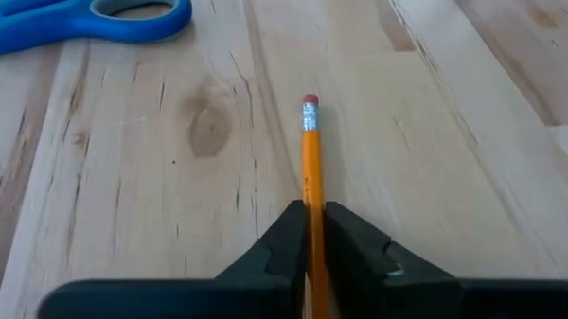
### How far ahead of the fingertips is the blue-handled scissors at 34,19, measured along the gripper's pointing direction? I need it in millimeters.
31 millimeters

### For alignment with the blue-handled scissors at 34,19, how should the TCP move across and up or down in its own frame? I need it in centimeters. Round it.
Left by 11 centimeters / up by 7 centimeters

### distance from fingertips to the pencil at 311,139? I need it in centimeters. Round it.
3 centimeters

